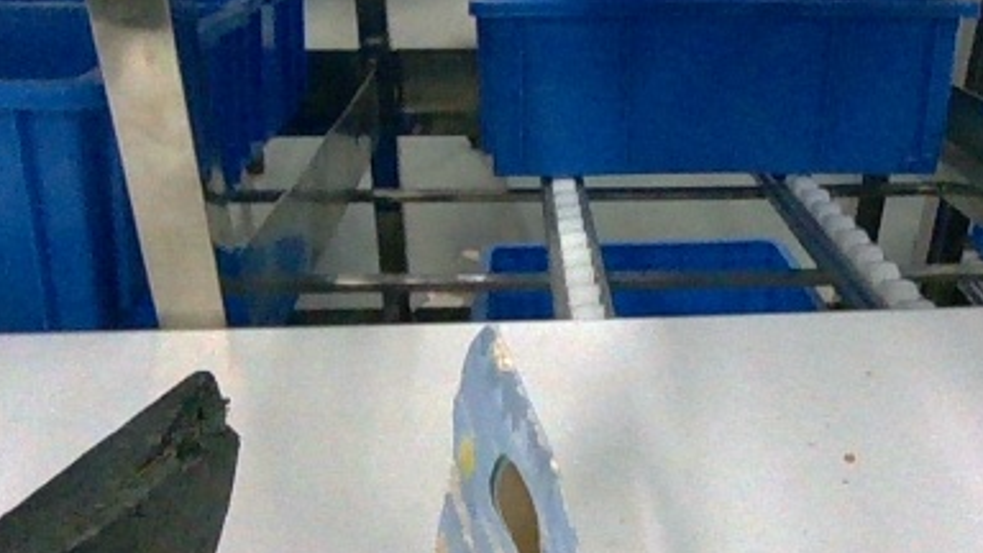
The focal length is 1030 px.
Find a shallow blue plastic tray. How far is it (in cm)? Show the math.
Location: (625, 78)
Edge pixels: (479, 72), (948, 72)
Size in pixels = 948 - 479 = 469 px
Physical size ≈ 43.7 cm
Distance = focal length · physical size / size in pixels = 1030 · 43.7 / 469 = 96.0 cm
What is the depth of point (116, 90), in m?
0.496
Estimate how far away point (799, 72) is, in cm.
95.4
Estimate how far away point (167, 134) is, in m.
0.507
